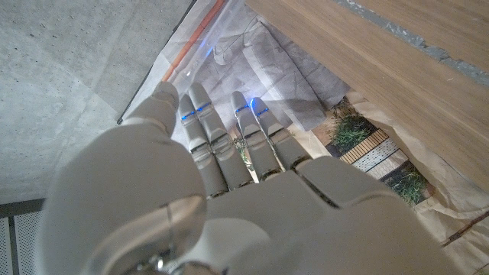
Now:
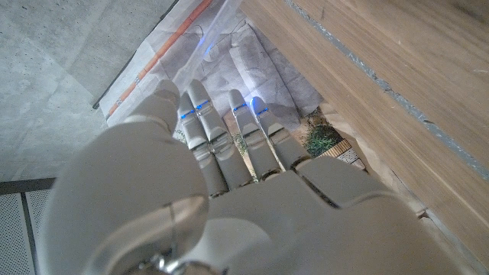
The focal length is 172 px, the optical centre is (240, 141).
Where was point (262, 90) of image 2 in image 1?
[280, 86]
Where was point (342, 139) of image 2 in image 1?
[377, 129]
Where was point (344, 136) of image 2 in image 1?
[378, 125]
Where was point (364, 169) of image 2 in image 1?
[407, 161]
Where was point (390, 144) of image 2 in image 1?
[443, 128]
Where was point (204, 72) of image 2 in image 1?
[218, 76]
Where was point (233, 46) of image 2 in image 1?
[246, 45]
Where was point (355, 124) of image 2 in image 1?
[392, 110]
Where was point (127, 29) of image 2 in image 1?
[143, 45]
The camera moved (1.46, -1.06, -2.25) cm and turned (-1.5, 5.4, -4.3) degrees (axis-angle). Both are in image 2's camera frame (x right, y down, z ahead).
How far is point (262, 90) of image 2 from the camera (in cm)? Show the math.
Same point in image 1: (280, 86)
Lens distortion: small, but non-square pixels can throw off triangulation
Depth by eye: about 61.1 cm
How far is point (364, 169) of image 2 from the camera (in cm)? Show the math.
Same point in image 1: (407, 161)
Lens distortion: small
With the camera's turn undone = (407, 161) rotated by (1.5, -5.4, 4.3) degrees = (376, 166)
Shift in x = 376 - 364 = 12 px
Pixels from centre = 376 - 240 = 136 px
Depth = (focal length * move right - pixels from centre * move ahead) / shift = (172 * 1.46 - 136 * (-2.25)) / 12 = (251.12 - (-306)) / 12 = 557.12 / 12 = 46.4 cm
